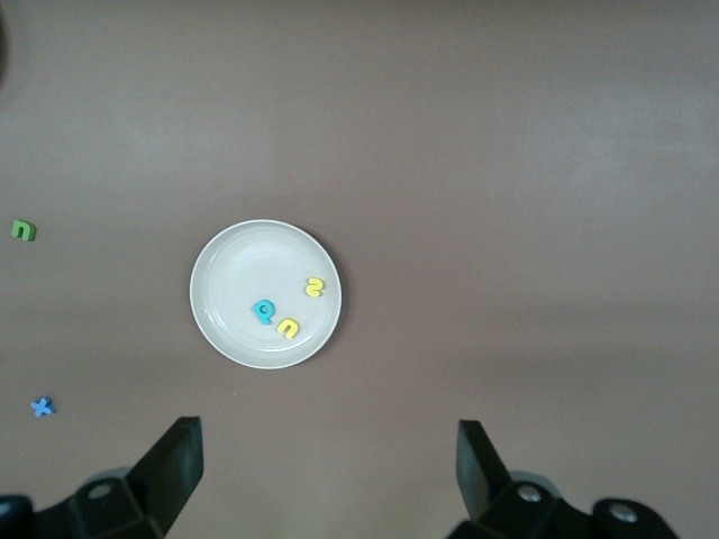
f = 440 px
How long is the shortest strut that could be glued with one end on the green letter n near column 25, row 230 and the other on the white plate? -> 23 cm
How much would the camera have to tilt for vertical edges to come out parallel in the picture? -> 81°
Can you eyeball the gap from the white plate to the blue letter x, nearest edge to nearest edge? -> 26 cm
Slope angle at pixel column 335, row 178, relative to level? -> 0°
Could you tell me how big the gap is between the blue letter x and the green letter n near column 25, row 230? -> 22 cm
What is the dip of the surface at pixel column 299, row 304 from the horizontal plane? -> 2°
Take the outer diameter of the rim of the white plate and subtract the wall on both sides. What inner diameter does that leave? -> 19 cm
